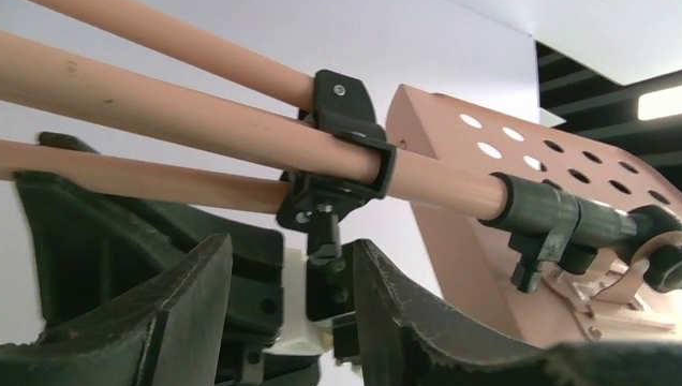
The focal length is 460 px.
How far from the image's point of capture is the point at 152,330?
0.076 metres

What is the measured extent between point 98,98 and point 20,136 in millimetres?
520

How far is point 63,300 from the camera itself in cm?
18.2

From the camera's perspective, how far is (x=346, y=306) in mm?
240

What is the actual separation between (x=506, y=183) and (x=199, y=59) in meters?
0.132

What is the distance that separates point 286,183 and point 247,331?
0.252ft

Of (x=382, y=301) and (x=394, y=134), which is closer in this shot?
(x=382, y=301)

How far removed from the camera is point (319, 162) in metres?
0.143

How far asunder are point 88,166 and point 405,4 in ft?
2.478

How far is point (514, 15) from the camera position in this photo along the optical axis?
866 mm

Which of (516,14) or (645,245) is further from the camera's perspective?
(516,14)

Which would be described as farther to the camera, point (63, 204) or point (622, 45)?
point (622, 45)

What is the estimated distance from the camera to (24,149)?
142 millimetres

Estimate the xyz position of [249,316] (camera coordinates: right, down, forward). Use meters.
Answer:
(-0.041, 0.054, 0.203)

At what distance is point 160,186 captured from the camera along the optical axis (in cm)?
15.8

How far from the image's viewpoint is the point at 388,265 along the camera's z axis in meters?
0.116

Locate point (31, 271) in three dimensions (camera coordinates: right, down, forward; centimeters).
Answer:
(-35.6, 9.1, 51.2)

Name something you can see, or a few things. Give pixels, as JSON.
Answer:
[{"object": "small black joint", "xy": [326, 269]}]
